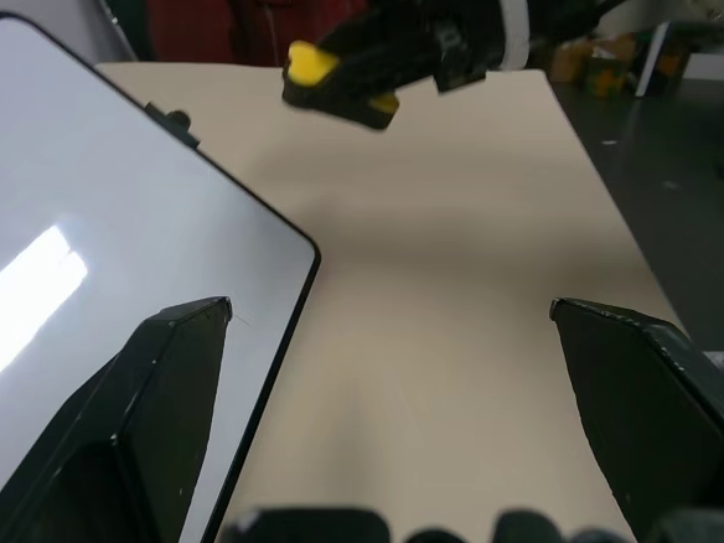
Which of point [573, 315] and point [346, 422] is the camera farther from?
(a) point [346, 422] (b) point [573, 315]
a
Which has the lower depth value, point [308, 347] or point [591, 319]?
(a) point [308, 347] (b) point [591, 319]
b
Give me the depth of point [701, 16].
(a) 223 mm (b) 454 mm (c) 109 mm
a
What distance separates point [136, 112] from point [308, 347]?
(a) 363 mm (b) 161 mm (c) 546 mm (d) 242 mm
b
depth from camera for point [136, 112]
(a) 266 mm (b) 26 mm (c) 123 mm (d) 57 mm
a
